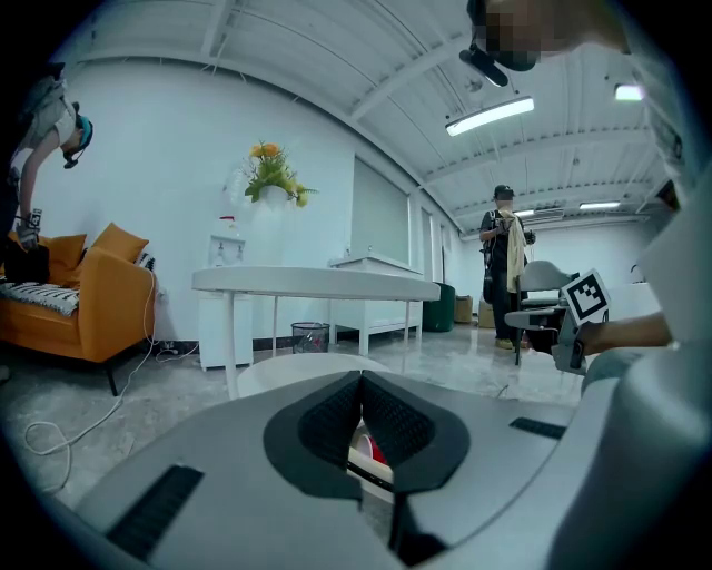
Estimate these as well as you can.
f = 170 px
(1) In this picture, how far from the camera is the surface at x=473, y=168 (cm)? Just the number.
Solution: 226.4
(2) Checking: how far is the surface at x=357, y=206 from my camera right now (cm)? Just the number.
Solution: 211.3
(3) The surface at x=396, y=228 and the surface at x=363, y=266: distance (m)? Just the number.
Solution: 1.733
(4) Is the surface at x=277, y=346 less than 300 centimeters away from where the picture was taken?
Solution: Yep.
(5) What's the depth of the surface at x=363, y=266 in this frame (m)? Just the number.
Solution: 1.313
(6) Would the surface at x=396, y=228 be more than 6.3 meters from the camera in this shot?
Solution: Nope.
